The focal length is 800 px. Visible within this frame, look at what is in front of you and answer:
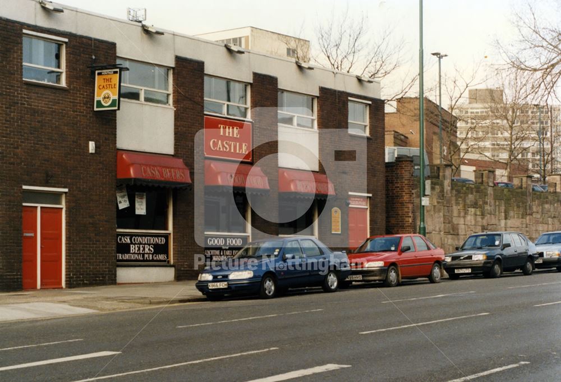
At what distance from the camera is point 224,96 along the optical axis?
27.7 meters

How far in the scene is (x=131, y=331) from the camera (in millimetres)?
12945

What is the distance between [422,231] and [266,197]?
6.01 m

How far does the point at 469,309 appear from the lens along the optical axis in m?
15.7

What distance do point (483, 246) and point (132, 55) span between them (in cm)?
1355

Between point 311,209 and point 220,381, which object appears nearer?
point 220,381

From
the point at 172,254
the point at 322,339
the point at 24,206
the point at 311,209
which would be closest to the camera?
the point at 322,339

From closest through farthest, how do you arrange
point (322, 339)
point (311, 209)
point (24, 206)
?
point (322, 339), point (24, 206), point (311, 209)

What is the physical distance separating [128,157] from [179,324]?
10880 millimetres

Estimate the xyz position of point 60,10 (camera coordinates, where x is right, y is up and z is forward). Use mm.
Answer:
(-6093, 5011, 22281)

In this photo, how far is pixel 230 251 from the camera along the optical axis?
2733 centimetres

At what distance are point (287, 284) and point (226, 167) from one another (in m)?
7.53

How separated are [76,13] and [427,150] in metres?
49.5

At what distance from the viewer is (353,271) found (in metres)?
22.9

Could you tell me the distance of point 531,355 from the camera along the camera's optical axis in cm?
997

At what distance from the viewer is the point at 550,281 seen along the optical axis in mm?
23672

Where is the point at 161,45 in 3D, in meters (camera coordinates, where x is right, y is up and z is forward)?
(-3.77, 4.59, 25.39)

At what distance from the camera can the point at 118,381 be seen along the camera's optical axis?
27.9 ft

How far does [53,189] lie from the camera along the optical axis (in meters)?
22.3

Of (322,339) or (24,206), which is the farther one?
(24,206)

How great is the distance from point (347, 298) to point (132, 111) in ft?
31.2

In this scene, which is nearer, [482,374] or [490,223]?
[482,374]

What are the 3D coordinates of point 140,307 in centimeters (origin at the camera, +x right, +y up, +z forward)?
(-314, -262, 1805)
